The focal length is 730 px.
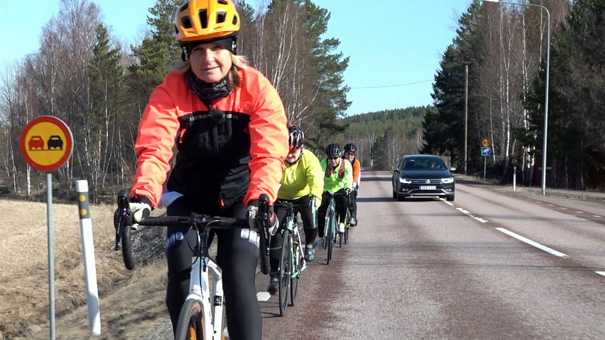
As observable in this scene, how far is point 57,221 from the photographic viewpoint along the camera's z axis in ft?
97.8

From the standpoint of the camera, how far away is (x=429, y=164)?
24152 millimetres

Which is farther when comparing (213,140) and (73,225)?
(73,225)

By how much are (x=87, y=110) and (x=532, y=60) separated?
95.7 feet

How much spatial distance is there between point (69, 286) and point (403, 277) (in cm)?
812

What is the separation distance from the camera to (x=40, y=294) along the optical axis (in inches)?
551

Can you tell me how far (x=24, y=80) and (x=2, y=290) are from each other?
148 feet

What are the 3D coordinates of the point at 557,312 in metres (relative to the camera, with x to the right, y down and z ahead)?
(2.14, 1.20, 6.17)

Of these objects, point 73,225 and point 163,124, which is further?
point 73,225

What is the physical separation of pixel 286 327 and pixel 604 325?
2436 millimetres

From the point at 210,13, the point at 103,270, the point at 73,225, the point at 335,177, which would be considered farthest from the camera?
the point at 73,225

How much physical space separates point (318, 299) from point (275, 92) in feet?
13.4

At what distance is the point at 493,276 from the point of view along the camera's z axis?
8.27 metres

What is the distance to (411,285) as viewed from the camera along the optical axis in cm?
768

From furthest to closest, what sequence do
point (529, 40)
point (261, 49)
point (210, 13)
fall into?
point (529, 40), point (261, 49), point (210, 13)

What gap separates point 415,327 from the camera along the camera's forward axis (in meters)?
5.62

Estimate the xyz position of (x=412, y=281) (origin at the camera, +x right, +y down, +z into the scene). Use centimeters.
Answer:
(120, 121, 800)

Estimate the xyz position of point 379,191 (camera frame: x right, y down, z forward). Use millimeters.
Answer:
(3313, 908, 31486)

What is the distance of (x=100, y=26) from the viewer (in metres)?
46.4

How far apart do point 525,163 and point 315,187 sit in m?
40.2

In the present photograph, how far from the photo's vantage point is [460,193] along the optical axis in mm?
29921

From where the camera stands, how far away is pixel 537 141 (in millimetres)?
39732

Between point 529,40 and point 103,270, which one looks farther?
point 529,40
